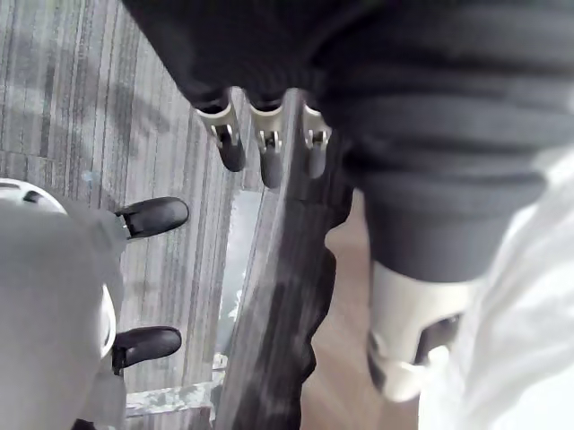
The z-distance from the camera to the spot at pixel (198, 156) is 55.1 centimetres.
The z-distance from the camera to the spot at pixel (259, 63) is 7.4 centimetres.
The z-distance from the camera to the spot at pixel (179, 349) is 59.9 centimetres.
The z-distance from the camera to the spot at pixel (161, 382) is 59.4 centimetres.
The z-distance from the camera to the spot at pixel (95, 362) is 17.2 centimetres.
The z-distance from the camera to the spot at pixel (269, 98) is 10.9 centimetres.
